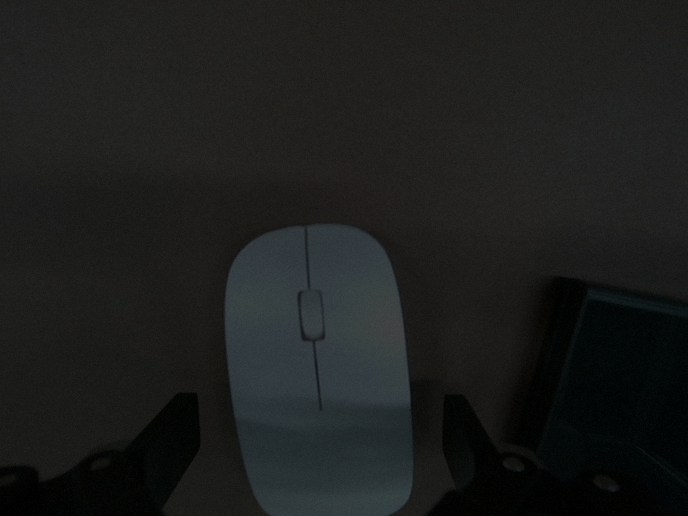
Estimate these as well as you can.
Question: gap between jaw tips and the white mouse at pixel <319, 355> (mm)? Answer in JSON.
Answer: {"result_mm": 52}

